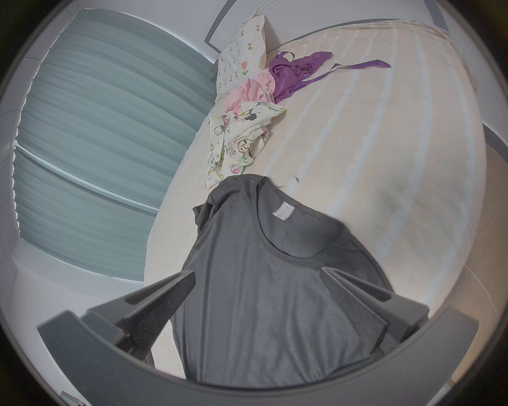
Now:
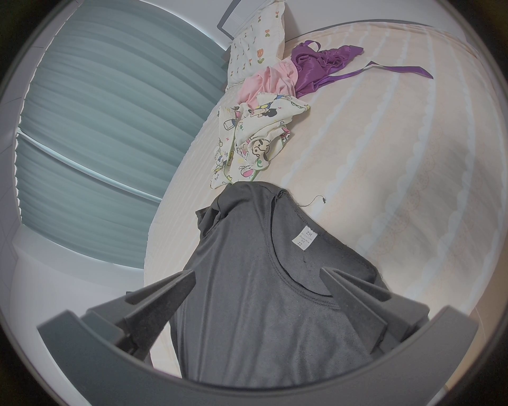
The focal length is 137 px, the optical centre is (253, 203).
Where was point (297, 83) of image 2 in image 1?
[275, 90]
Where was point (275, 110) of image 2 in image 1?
[255, 115]
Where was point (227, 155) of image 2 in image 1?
[218, 156]
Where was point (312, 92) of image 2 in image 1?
[287, 97]
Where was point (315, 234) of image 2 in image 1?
[292, 207]
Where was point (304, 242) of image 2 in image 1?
[284, 214]
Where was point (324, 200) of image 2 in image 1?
[297, 179]
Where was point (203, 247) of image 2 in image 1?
[200, 241]
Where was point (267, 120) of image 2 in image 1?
[249, 123]
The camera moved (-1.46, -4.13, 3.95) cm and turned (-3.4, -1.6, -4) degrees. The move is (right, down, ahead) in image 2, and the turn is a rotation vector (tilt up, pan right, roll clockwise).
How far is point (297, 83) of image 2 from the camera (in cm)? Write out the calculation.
Same point in image 1: (275, 90)
Lens distortion: too large to triangulate
Estimated depth ≈ 26.7 cm
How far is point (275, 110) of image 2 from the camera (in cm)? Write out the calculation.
Same point in image 1: (255, 115)
Lens distortion: too large to triangulate
Estimated depth ≈ 23.1 cm
